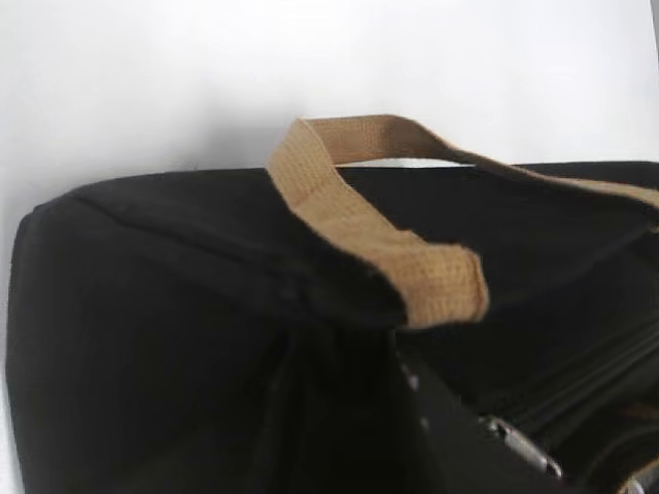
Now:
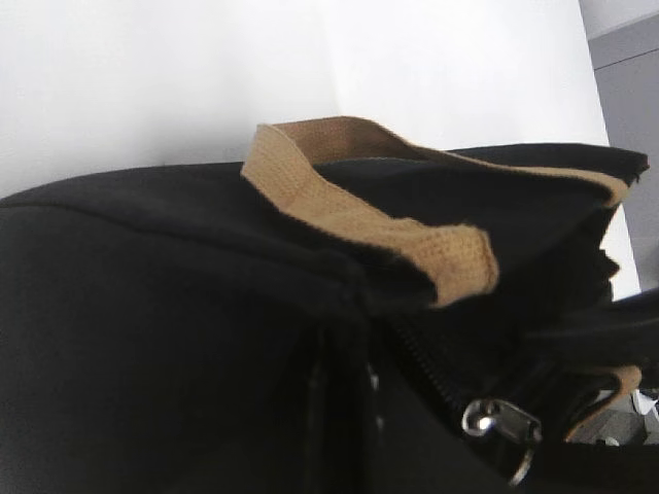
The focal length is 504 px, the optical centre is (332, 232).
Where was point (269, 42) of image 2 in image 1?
[351, 58]
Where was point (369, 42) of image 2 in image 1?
[449, 64]
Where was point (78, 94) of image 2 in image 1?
[162, 98]
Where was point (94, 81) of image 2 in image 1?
[178, 86]
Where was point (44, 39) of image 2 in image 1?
[135, 39]
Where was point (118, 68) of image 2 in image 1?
[203, 74]
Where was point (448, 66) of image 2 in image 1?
[526, 94]
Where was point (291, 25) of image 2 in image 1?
[375, 41]
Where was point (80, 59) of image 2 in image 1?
[168, 62]
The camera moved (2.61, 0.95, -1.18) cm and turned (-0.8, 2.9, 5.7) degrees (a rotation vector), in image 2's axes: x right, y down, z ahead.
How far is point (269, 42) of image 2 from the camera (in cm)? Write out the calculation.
Match in image 1: (351, 58)
Lens distortion: small
With the camera's turn undone = (351, 58) rotated by (0.8, -2.9, -5.7) degrees = (308, 50)
Shift in x = 308 − 269 = 39 px
Pixels from centre = 308 − 332 = -24 px
Depth = (focal length × move right − pixels from centre × move ahead) ÷ shift = (504 × 2.61 − (-24) × (-1.18)) ÷ 39 = (1315.44 − 28.32) ÷ 39 = 1287.12 ÷ 39 = 33.0 cm
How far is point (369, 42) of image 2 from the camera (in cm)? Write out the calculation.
Match in image 1: (449, 64)
Lens distortion: small
With the camera's turn undone = (449, 64) rotated by (0.8, -2.9, -5.7) degrees = (406, 48)
Shift in x = 406 − 369 = 37 px
Pixels from centre = 406 − 332 = 74 px
Depth = (focal length × move right − pixels from centre × move ahead) ÷ shift = (504 × 2.61 − 74 × (-1.18)) ÷ 37 = (1315.44 − (-87.32)) ÷ 37 = 1402.76 ÷ 37 = 37.9 cm
